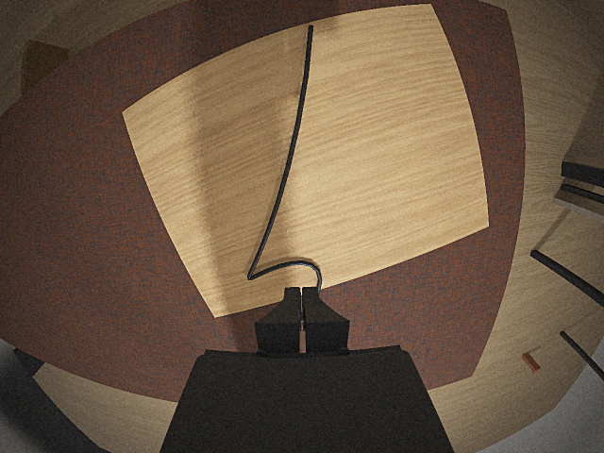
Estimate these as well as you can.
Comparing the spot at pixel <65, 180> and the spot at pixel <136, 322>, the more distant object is the spot at pixel <136, 322>.
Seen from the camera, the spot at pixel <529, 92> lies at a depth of 84.6 cm.
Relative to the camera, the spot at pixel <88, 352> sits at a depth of 35.8 cm.
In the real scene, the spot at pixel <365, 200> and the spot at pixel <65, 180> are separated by 40.4 cm, point to point.
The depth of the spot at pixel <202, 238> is 27.4 cm.
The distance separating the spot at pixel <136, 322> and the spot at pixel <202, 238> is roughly 20.2 cm.
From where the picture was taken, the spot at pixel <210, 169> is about 25.0 cm away.
